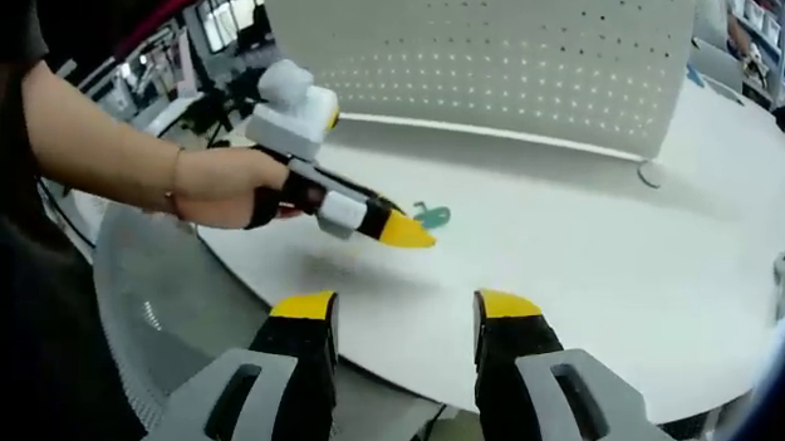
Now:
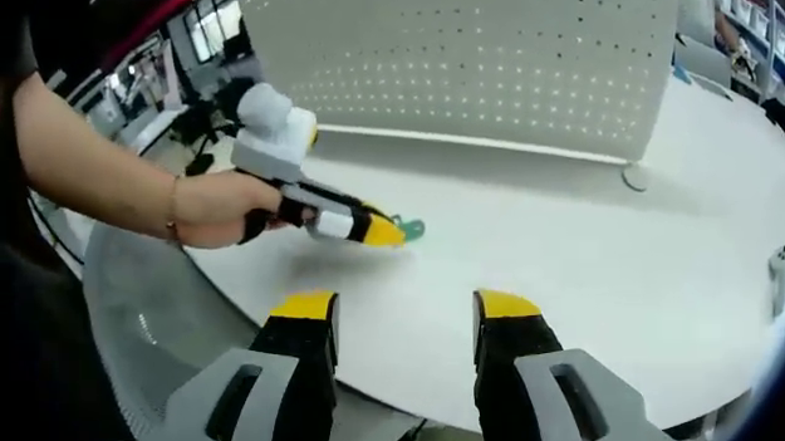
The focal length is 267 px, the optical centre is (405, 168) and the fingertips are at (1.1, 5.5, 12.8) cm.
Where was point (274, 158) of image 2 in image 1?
[291, 134]
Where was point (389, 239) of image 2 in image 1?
[405, 229]
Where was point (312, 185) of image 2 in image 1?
[329, 173]
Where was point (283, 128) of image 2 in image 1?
[302, 103]
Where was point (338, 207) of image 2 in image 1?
[353, 194]
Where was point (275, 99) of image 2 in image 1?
[296, 74]
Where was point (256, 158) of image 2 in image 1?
[273, 133]
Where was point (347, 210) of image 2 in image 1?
[362, 198]
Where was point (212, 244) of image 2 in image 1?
[221, 222]
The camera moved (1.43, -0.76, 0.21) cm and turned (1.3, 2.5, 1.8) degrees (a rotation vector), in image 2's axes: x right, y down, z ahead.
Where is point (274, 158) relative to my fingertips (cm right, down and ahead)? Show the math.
Same point in image 1: (291, 134)
Lens distortion: too large to triangulate
Depth ≈ 19.7 cm
Right of the camera ≈ -10.6 cm
Down from the camera ≈ -0.8 cm
From the fingertips = (right, down, depth) - fingertips = (-10.6, -0.8, 19.7) - (1.1, 5.5, 12.8) = (-11.7, -6.3, 6.9) cm
Would closing now pinch that exact spot? no
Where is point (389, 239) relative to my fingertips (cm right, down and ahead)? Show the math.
Same point in image 1: (405, 229)
Lens distortion: small
Corrected for the turn = (405, 229) rotated by (-1.3, -2.5, -1.8) degrees = (395, 236)
Disparity in x = 395 - 389 = 6 px, too small to triangulate
Depth ≈ 25.6 cm
Right of the camera = (x - centre x) × depth / focal length = (389 - 405) × 25.6 / 267 = -1.5 cm
Down from the camera = (y - centre y) × depth / focal length = (239 - 168) × 25.6 / 267 = 6.8 cm
From the fingertips = (right, down, depth) - fingertips = (-1.5, 6.8, 25.6) - (1.1, 5.5, 12.8) = (-2.6, 1.3, 12.8) cm
Would closing now pinch that exact spot? no
